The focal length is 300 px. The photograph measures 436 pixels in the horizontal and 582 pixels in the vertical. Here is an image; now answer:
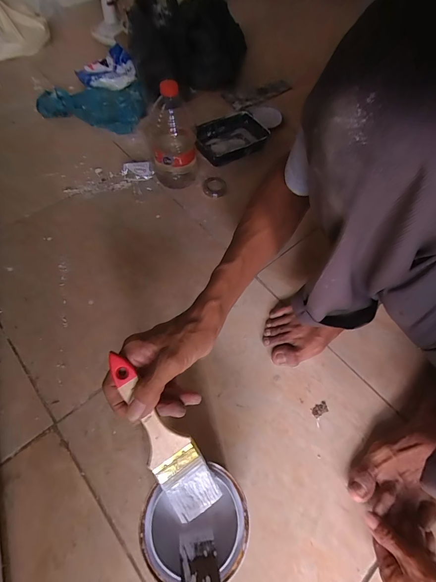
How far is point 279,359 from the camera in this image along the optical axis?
48.4 cm

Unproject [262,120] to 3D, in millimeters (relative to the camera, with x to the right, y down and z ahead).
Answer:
(115, -436, 776)

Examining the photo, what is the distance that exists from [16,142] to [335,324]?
2.974 feet

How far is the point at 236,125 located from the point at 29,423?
0.767 metres

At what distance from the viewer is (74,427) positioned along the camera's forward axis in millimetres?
438

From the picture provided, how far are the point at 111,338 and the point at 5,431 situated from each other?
0.191 meters

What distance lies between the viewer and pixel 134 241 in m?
0.608

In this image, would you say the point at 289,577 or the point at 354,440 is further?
the point at 354,440

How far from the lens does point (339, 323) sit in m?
0.407

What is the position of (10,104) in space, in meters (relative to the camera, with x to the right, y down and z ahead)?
(-0.567, -0.510, 0.828)

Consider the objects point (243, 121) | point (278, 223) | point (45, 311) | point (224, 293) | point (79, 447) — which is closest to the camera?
point (224, 293)

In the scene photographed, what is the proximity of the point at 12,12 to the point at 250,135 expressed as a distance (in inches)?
36.16

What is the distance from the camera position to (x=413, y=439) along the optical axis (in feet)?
1.310

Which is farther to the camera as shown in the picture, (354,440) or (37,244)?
(37,244)

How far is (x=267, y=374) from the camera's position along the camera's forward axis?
489mm

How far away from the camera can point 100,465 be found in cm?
41.2

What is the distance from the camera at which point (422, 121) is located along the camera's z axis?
0.144 meters

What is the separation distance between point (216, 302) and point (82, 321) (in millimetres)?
303

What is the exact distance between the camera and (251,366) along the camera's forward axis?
0.492m

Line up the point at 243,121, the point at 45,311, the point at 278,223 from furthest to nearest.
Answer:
the point at 243,121, the point at 45,311, the point at 278,223

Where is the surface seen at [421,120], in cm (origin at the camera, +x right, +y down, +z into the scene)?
(9.7, -8.1, 14.4)

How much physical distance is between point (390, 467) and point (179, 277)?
431mm

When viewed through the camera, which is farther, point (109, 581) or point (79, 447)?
point (79, 447)
